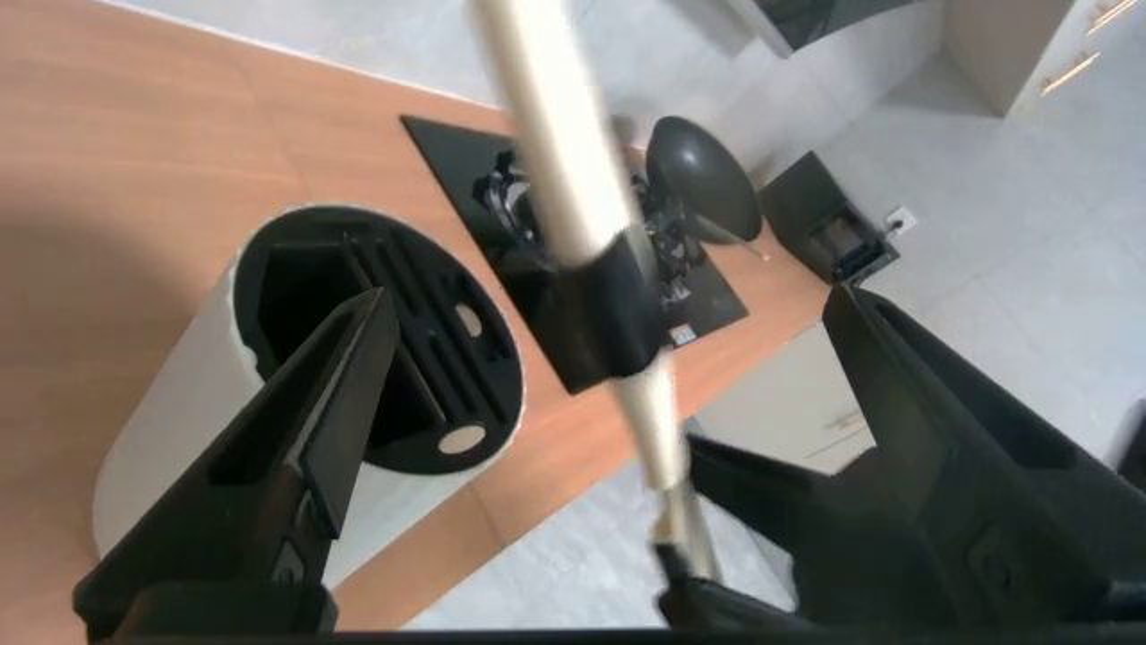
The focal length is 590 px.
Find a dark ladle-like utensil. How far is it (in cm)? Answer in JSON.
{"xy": [699, 176], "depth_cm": 115.5}
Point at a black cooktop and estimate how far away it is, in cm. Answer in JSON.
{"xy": [462, 153], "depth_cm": 71.2}
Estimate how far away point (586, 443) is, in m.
0.60
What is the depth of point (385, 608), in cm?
38.2
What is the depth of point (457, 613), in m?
1.28
